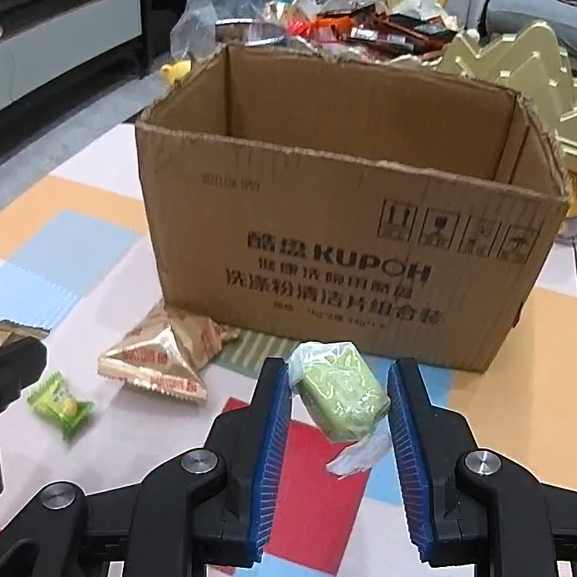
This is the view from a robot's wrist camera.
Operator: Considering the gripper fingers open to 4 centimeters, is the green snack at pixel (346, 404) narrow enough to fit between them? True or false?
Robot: True
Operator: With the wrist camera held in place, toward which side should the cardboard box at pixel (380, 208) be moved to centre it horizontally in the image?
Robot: left
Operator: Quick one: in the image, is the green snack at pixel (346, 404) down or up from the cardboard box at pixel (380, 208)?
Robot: down
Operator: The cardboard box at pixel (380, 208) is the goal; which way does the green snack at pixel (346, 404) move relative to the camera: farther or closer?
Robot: farther
